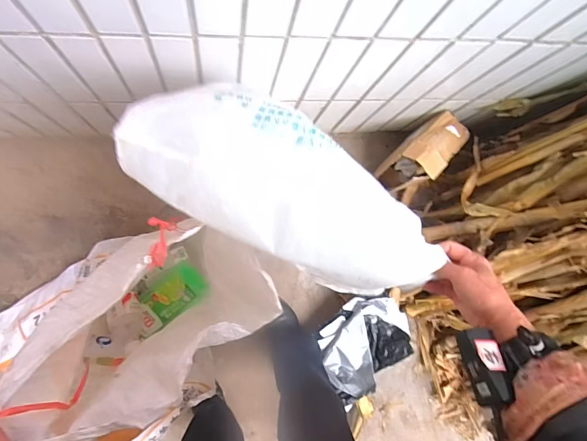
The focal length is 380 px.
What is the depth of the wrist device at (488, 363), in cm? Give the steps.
Edge pixels: (471, 328), (499, 407)
True size ≈ 8.0 cm
Size in pixels = √((499 − 471)² + (407 − 328)²) = 84 px
Depth = focal length × true size ÷ size in pixels = 380 × 8.0 ÷ 84 = 36.2 cm
